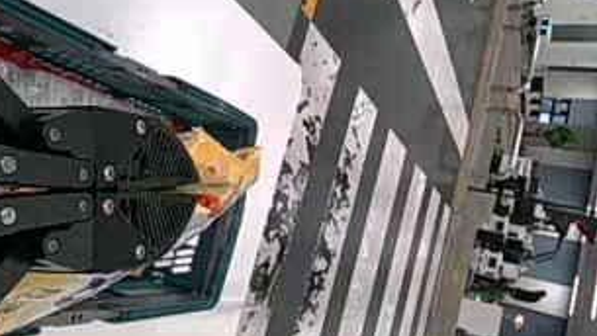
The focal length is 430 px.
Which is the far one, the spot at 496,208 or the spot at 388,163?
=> the spot at 496,208
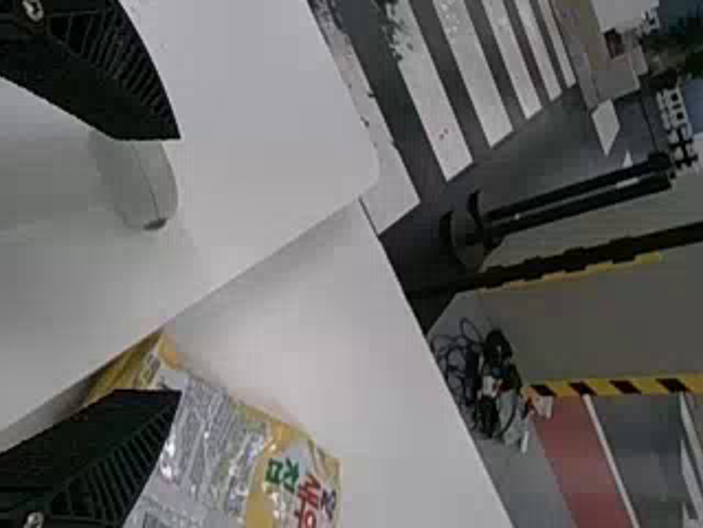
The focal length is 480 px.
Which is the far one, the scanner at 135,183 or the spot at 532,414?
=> the spot at 532,414
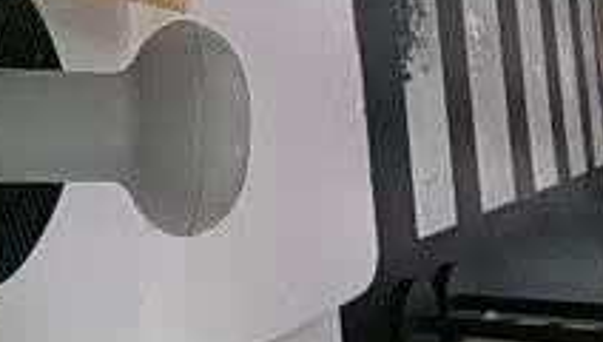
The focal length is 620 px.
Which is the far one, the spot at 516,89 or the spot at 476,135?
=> the spot at 516,89
